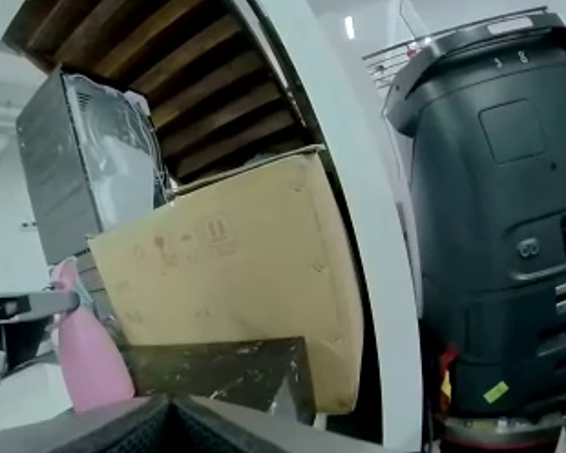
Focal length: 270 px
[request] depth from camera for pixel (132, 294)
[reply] It's roughly 521 millimetres from the lens.
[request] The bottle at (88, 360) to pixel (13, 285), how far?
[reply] It comes to 2646 millimetres.
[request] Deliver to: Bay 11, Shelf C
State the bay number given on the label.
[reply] Bay 11
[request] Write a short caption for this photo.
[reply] Cluttered storage area with a cardboard box
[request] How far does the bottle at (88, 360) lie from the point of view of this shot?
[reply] That's 250 millimetres.
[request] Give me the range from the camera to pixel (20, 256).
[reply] Roughly 1820 millimetres.
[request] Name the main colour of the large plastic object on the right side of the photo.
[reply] Black or dark grey
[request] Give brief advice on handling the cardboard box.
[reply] Keep it dry and handle gently
